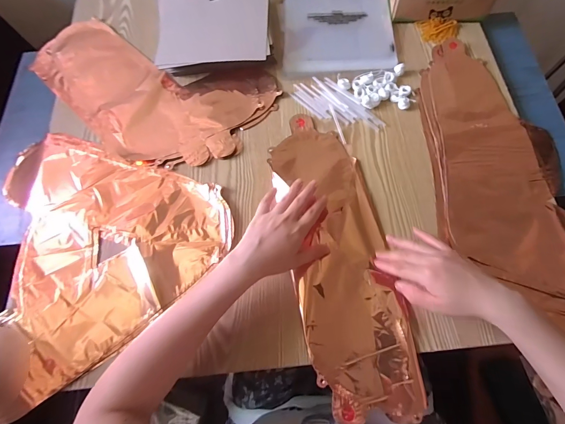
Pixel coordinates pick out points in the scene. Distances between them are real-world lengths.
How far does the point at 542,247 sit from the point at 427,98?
291mm

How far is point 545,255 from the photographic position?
0.418 m

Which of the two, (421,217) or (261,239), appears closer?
(261,239)

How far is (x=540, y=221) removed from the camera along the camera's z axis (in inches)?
17.07

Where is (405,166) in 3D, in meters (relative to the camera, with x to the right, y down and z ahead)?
(0.198, -0.074, 0.479)

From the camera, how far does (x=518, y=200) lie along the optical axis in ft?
1.465

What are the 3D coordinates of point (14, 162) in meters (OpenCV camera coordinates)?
(-0.466, -0.088, 0.575)

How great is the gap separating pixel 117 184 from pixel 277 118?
0.919 feet

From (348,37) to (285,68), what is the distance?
0.451 ft

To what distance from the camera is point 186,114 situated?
541mm

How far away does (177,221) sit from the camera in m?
0.482

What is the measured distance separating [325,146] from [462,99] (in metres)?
0.248

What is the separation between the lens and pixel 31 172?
1.771 ft

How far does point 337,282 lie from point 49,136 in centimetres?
54.7

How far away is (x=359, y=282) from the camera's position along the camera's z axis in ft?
1.408

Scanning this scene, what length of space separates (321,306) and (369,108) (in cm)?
33.2

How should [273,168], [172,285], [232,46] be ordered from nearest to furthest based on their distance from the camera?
[172,285] → [273,168] → [232,46]

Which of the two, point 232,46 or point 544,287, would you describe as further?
point 232,46

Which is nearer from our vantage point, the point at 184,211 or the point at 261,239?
the point at 261,239

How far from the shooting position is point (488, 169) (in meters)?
0.456

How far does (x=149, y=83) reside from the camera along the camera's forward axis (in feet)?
1.898

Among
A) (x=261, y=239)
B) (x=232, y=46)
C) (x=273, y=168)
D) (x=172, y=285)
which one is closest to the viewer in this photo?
(x=261, y=239)

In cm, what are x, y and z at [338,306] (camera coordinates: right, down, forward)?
(7.8, 12.7, 42.3)
